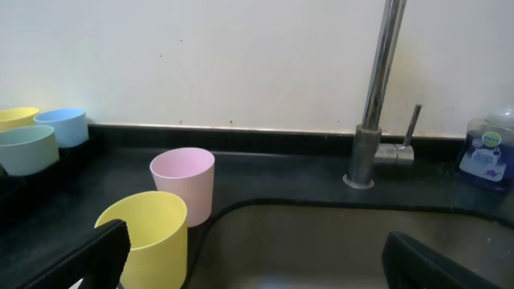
If the tap and the pink cup were packed into a tray keeping their left-to-right order from the photo, which end would the tap go in, right or left? Answer: right
Leave the rightmost of the two items and take the other. Which one gets taken, the tap or the pink cup? Answer: the pink cup
